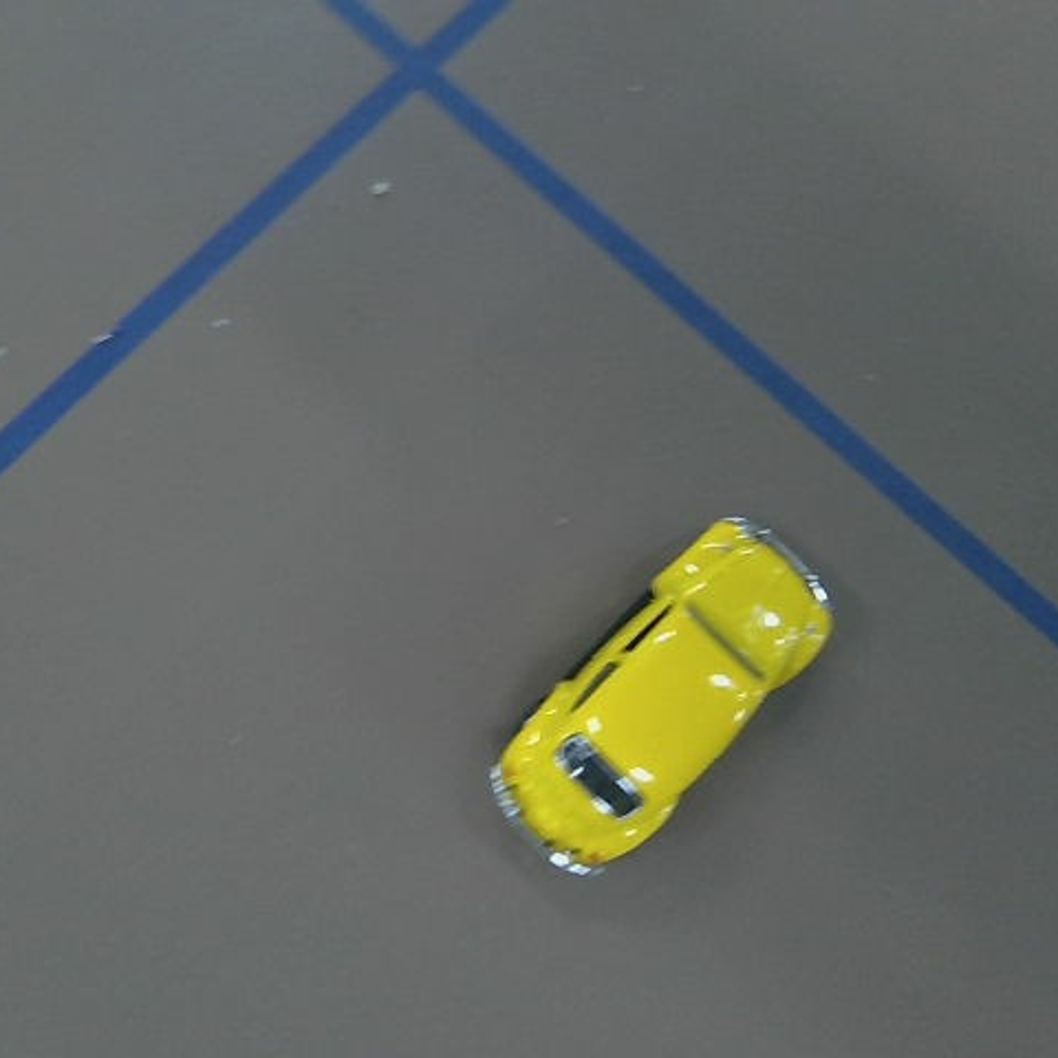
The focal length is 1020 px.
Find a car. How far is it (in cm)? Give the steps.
Pixel: (596, 770)
Edge pixels: (602, 642), (721, 753)
Apparent size = √((721 - 602)² + (753 - 642)²) = 163 px
Physical size ≈ 4.5 cm
Depth = focal length × physical size / apparent size = 1020 × 4.5 / 163 = 28.2 cm
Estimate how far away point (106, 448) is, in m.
0.31
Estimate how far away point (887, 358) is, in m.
0.34
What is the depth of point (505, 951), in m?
0.30
